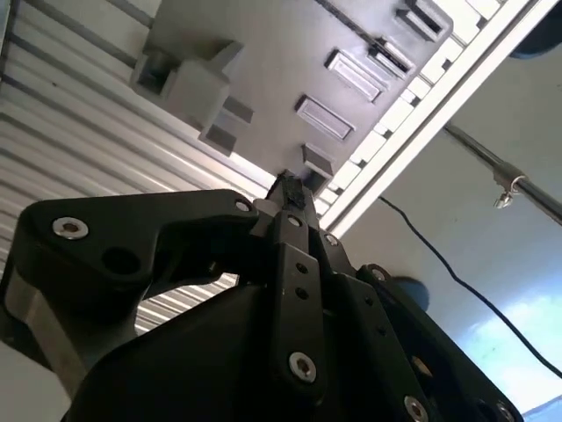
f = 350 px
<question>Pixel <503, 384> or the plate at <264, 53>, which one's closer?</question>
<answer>The plate at <264, 53></answer>
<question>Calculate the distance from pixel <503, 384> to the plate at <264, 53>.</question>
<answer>2354mm</answer>
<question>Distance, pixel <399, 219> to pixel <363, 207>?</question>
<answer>1022mm</answer>
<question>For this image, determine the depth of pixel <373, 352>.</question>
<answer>73mm</answer>
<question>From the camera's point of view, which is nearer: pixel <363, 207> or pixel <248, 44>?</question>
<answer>Pixel <248, 44></answer>
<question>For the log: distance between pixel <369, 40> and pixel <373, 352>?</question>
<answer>290mm</answer>
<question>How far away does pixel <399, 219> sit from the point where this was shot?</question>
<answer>1351mm</answer>
